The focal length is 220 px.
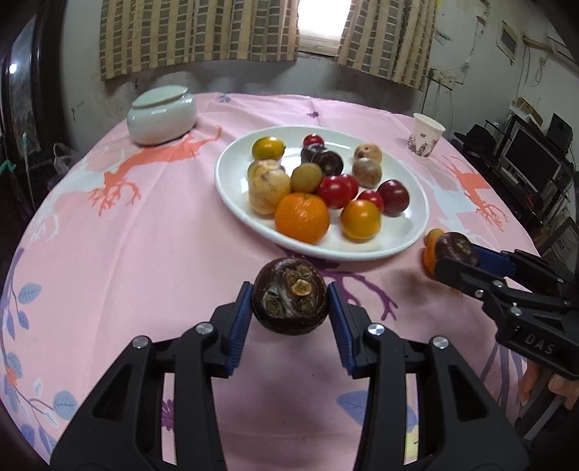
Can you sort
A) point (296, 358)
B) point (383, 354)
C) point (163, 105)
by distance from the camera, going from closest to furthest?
point (383, 354) → point (296, 358) → point (163, 105)

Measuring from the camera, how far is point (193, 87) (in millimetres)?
801

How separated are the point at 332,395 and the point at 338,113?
0.530 m

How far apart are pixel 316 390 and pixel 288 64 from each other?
1084 mm

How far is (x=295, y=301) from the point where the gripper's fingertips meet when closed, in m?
0.027

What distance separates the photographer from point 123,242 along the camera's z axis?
180 millimetres

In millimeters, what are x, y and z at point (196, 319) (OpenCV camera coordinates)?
(-71, 68, 149)

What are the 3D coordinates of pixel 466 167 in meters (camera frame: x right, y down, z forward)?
(0.421, -0.149, 0.391)

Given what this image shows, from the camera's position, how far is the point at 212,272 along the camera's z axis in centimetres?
17.8

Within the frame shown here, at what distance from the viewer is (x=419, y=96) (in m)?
0.895

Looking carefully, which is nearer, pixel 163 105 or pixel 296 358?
pixel 296 358

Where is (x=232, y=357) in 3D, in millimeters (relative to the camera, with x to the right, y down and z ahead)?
(-21, 48, 72)

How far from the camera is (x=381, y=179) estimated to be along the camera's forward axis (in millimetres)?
298

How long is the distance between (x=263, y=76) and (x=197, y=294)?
998mm

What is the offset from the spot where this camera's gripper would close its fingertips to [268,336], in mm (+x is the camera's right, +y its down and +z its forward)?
(-15, 44, 19)

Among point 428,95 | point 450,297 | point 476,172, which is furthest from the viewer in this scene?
point 428,95

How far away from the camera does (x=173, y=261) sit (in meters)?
0.178

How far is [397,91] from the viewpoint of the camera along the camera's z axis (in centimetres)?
89.6

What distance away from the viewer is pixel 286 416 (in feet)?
0.359

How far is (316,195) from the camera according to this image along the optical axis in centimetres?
19.7

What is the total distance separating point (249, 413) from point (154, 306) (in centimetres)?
10.9

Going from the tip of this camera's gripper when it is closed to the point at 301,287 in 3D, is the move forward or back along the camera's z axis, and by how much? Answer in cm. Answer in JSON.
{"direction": "back", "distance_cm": 2.2}

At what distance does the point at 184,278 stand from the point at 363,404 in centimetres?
17.4

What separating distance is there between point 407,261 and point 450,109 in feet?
4.465

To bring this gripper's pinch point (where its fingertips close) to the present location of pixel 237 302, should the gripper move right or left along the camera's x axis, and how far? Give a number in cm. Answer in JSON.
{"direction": "left", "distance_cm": 2.4}

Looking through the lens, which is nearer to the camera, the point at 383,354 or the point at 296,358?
the point at 383,354

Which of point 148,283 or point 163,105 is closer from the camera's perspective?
point 148,283
